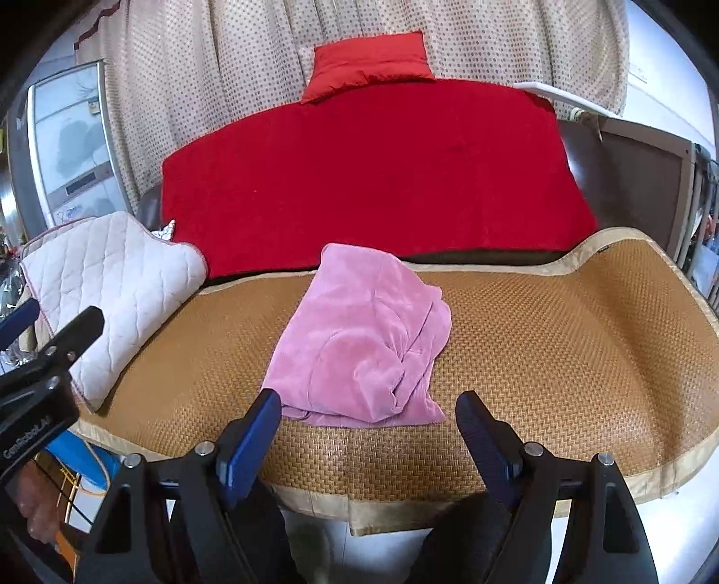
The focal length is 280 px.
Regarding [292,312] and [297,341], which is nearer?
[297,341]

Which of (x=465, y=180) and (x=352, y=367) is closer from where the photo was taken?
(x=352, y=367)

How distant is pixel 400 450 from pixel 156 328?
2.285 ft

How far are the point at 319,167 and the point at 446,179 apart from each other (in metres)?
0.392

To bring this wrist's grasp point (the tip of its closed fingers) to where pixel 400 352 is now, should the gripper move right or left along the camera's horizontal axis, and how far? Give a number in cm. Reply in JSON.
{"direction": "right", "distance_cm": 4.4}

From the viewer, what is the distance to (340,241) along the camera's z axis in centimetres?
79.6

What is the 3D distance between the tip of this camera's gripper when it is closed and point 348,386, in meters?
0.173

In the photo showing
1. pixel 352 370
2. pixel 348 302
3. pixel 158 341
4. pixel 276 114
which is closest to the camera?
pixel 352 370

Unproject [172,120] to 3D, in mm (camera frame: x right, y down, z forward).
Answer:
(-916, -930, 817)

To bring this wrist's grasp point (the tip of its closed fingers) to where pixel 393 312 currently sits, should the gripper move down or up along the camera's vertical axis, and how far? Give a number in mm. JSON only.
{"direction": "up", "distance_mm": 40}

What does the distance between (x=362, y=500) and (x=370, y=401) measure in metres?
0.145

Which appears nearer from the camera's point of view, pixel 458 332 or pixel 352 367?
pixel 352 367

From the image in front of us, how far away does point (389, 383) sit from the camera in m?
0.288

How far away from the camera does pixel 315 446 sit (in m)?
0.351

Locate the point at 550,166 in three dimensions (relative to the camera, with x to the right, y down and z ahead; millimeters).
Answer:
(586, -472, 631)

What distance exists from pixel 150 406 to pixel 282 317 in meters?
0.361

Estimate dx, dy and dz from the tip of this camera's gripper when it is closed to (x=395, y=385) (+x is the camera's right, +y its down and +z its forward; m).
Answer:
(0.032, 0.038, 0.161)

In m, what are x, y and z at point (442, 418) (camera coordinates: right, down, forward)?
(0.100, 0.133, 0.328)

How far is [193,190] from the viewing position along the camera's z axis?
84.1 centimetres

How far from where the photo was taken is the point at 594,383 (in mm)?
314

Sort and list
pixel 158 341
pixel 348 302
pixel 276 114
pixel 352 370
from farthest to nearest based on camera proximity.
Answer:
pixel 276 114 > pixel 158 341 > pixel 348 302 > pixel 352 370

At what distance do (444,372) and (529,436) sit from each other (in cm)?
16.3

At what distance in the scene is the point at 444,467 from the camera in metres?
0.298

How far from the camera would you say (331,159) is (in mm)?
760

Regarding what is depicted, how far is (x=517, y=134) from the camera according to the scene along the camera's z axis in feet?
2.039

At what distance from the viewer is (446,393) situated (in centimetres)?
37.1

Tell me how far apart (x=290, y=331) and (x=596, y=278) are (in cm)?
69.0
